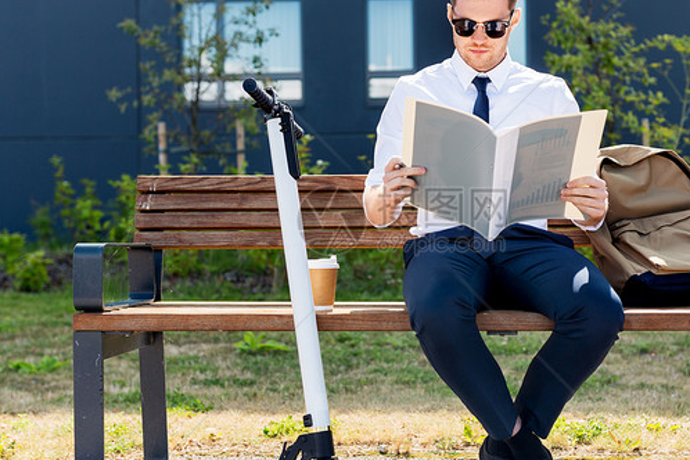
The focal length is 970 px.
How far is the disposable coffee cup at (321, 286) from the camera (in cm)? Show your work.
Endpoints: (322, 257), (329, 310)
Physical size ~ 16.1 cm
Apparent size = sqrt((329 - 322)**2 + (310 - 257)**2) = 53 px
Distance = focal length * physical size / apparent size = 970 * 16.1 / 53 = 294.7 cm
